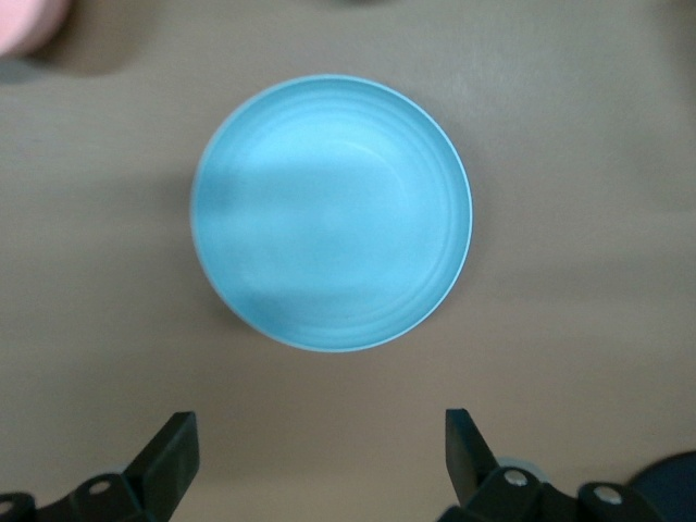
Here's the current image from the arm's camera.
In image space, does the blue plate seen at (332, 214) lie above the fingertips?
yes

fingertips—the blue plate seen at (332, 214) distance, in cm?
18.3

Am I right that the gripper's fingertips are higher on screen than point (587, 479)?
yes

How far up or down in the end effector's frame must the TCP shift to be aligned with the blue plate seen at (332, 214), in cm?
7.7 up

